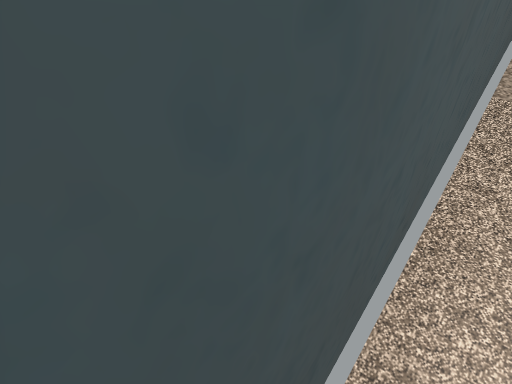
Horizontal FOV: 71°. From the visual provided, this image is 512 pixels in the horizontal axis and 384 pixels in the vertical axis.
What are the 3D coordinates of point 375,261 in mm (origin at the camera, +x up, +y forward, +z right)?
(-195, 1011, 335)

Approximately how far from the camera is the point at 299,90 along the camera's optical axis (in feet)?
0.91

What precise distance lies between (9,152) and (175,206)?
9.5cm

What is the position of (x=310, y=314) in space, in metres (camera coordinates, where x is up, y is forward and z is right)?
(-0.203, 0.598, 0.090)

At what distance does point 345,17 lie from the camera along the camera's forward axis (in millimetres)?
295

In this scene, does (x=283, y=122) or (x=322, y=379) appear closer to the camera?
(x=283, y=122)

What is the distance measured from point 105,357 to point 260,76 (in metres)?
0.19

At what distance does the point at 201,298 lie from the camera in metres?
0.28

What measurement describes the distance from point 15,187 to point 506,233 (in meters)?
1.67

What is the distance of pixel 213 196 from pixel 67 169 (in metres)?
0.10

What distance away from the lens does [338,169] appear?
0.43 metres

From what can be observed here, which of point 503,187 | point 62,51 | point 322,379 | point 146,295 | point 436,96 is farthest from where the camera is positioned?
point 503,187

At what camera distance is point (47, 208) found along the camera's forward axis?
14.4 centimetres

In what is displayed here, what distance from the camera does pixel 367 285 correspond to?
42.00 inches

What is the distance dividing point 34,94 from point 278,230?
255 millimetres

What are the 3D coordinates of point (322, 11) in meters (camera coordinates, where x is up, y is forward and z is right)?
(0.131, 0.261, 0.048)

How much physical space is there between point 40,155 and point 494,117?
87.64 inches

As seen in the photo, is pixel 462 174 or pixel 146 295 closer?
pixel 146 295

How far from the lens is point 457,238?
1416 millimetres

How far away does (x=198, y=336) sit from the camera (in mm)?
295

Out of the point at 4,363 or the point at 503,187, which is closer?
the point at 4,363

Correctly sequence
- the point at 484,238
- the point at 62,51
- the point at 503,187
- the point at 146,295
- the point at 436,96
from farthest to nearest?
the point at 503,187, the point at 484,238, the point at 436,96, the point at 146,295, the point at 62,51

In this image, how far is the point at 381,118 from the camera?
50.0 cm
